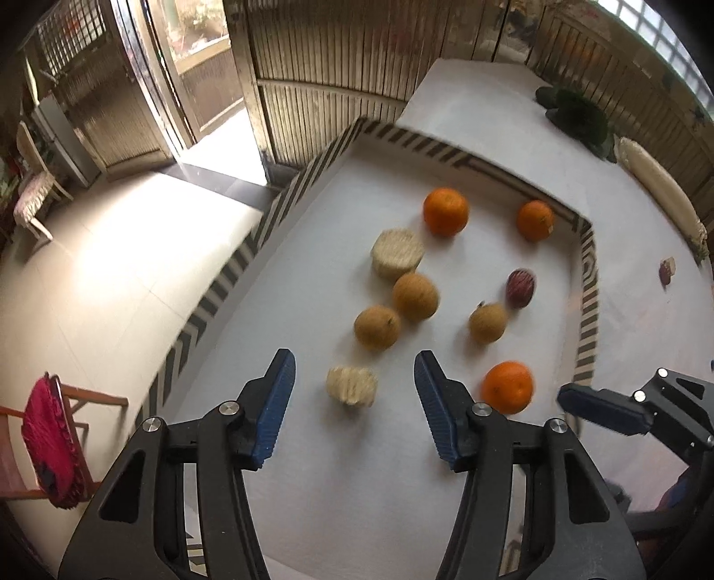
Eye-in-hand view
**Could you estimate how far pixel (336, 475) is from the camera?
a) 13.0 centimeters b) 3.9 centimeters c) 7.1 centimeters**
a

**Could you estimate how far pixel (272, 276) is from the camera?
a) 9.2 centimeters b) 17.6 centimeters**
b

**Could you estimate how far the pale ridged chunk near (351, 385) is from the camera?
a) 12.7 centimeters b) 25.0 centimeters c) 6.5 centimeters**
a

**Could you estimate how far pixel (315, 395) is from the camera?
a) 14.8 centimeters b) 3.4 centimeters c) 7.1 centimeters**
a

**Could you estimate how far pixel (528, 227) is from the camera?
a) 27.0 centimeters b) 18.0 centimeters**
b

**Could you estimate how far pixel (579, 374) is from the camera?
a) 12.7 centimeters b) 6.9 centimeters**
a

